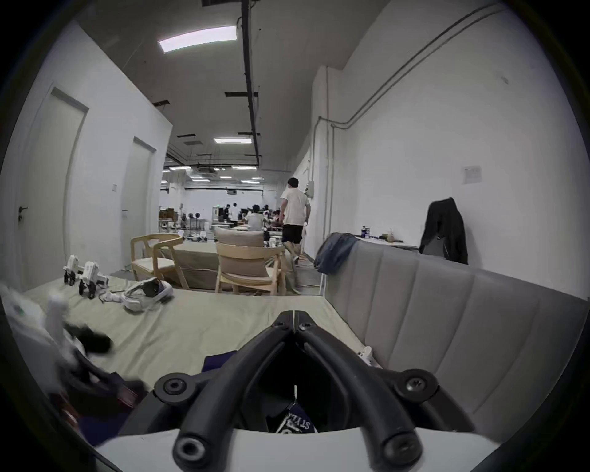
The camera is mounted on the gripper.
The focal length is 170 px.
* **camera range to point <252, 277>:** 1.35m
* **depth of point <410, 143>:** 1.72m
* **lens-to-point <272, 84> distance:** 4.23m
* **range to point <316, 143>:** 3.79m
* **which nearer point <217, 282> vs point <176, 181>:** point <217, 282>
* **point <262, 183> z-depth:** 7.62m
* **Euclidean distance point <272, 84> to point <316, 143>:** 2.99m
